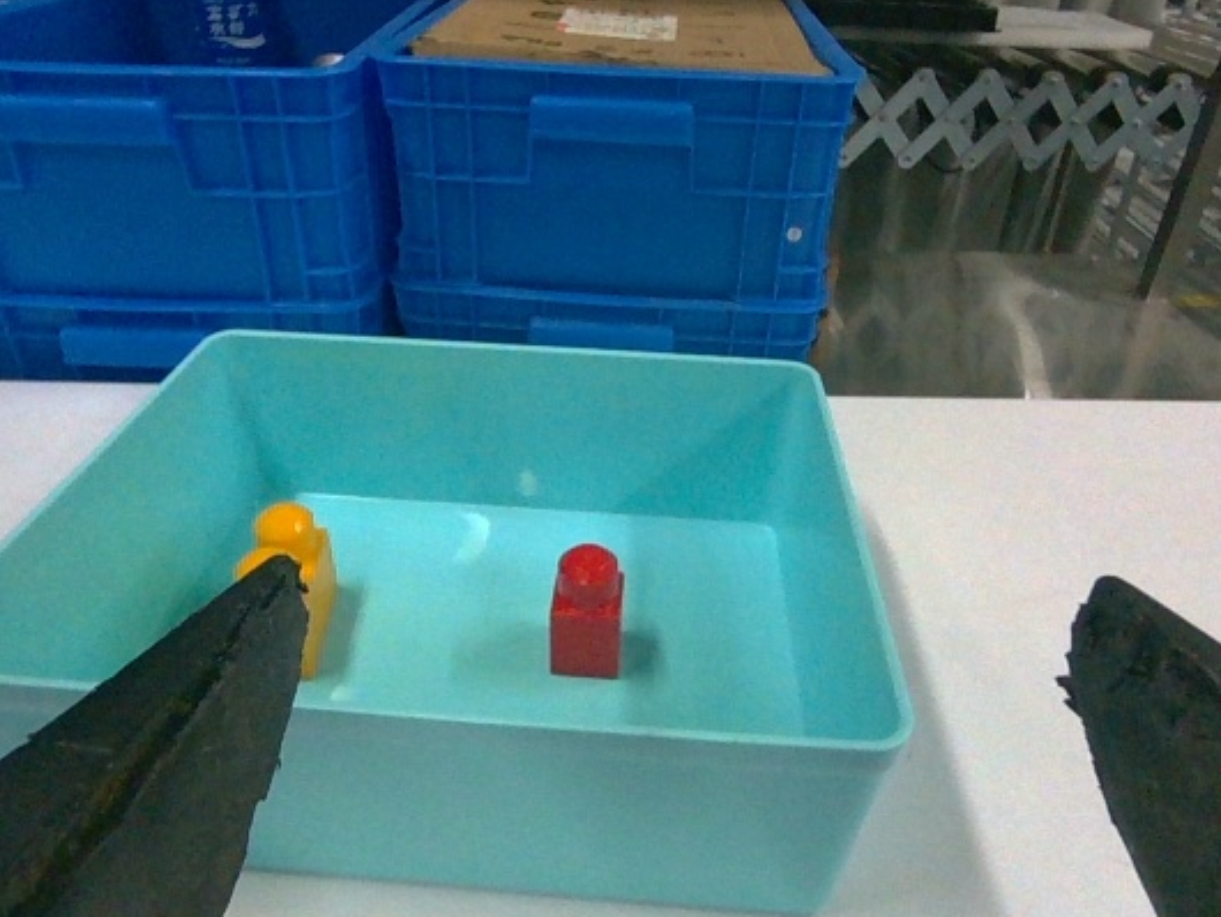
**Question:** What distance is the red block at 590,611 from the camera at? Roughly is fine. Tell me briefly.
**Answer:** 39 centimeters or so.

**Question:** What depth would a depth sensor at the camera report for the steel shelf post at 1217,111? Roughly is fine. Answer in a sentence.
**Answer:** The depth is 101 centimeters.

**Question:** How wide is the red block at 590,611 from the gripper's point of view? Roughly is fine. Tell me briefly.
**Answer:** Looks like 3 centimeters.

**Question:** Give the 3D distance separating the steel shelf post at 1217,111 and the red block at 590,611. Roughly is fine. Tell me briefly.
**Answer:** roughly 99 centimeters

